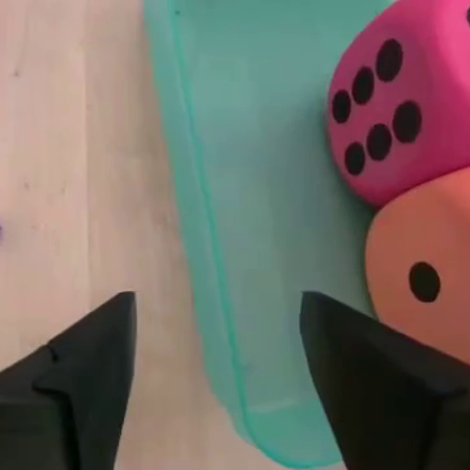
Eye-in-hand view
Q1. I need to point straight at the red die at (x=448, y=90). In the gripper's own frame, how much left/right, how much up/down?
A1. right by 3.6 in, up by 2.0 in

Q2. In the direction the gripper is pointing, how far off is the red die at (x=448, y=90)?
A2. 2.9 in

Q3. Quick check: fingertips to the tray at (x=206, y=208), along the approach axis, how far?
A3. 4.5 in

